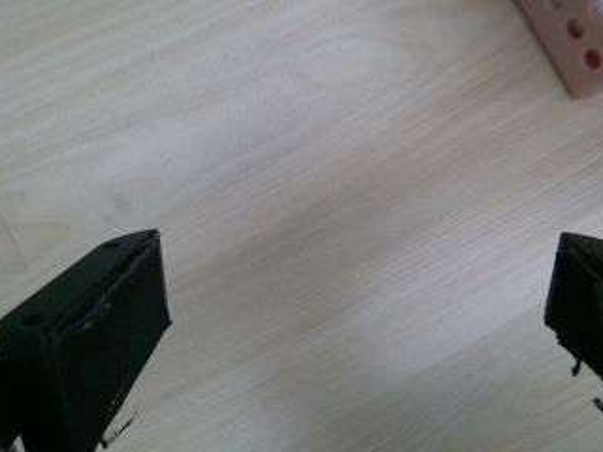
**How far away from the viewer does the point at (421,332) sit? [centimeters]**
18.3cm.

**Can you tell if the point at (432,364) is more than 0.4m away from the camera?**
No.

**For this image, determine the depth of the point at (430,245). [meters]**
0.185m.

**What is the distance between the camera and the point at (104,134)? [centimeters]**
18.6cm.

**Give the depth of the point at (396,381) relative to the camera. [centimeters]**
18.1cm.

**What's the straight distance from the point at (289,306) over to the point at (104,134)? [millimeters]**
113mm.

